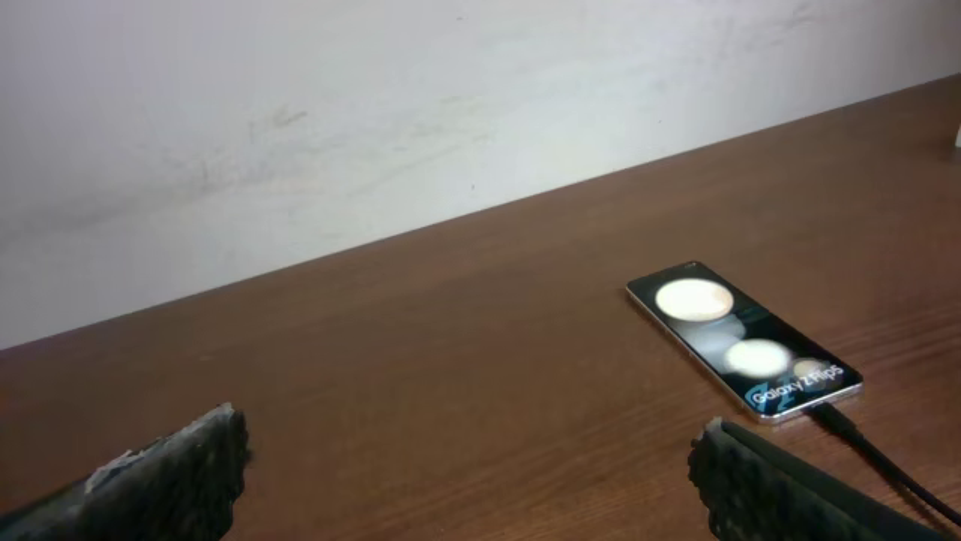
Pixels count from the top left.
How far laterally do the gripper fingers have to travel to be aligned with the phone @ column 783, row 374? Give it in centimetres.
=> The left/right displacement of the phone relative to the tool tip is 18.8 cm to the right.
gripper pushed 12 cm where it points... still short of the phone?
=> Yep
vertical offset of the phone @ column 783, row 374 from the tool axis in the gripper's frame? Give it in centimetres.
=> The up/down offset of the phone @ column 783, row 374 from the tool axis, in the end effector's frame, is 11.8 cm down.
